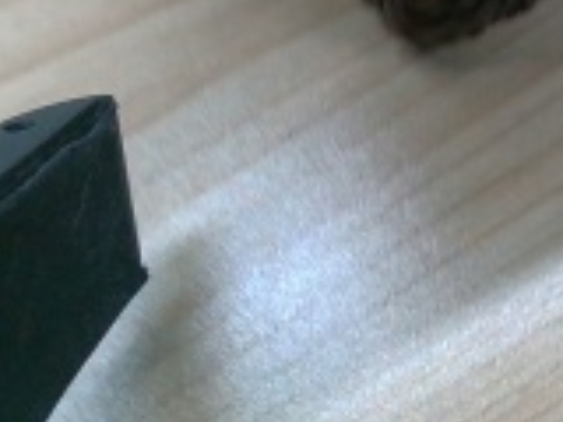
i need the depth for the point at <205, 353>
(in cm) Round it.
~11 centimetres.
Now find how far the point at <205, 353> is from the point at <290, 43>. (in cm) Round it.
~5 centimetres.
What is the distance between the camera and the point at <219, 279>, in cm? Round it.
~11 centimetres.
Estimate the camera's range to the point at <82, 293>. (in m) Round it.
~0.09 metres.
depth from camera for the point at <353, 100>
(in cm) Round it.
~12 centimetres.
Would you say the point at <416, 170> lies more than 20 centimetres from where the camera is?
No.
